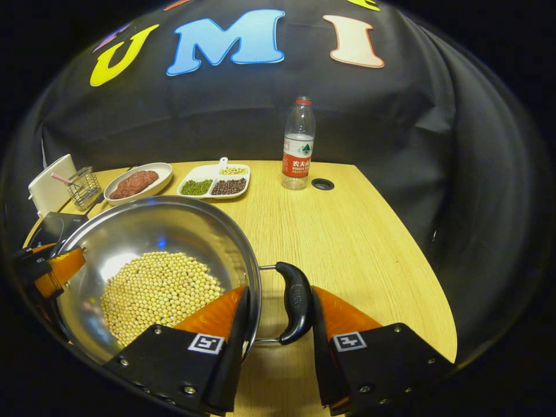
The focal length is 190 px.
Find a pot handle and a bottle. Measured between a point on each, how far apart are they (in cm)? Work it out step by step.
Pot handle: pixel (297, 291), depth ≈ 12.1 cm
Bottle: pixel (300, 122), depth ≈ 31.7 cm
Gap across the image ≈ 26.4 cm
Depth gap = 31.7 - 12.1 = 19.6 cm
Straight-line distance = sqrt(gap across the image^2 + depth gap^2) = sqrt(26.4^2 + 19.6^2) = 32.9 cm
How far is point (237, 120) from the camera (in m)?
0.46
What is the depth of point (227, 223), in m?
0.18
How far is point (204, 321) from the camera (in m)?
0.08
